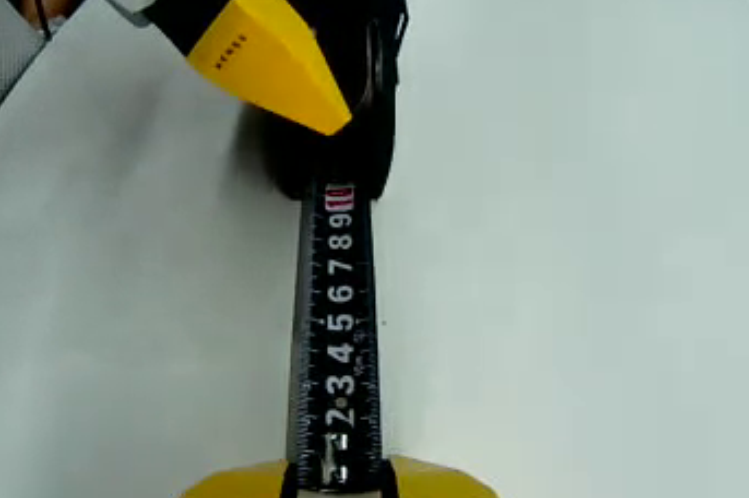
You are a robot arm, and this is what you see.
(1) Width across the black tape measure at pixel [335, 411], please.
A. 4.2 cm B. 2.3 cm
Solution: B.
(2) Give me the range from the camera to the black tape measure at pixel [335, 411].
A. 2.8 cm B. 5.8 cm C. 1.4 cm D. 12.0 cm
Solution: D.
